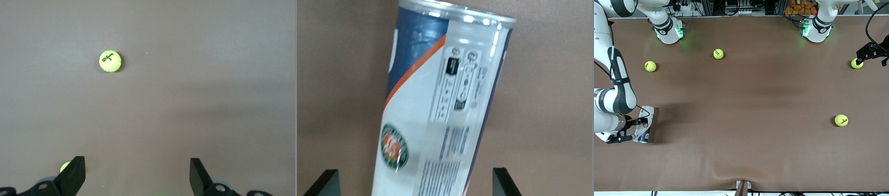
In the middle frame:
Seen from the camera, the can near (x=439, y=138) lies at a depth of 15 centimetres.
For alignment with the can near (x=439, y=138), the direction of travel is right.
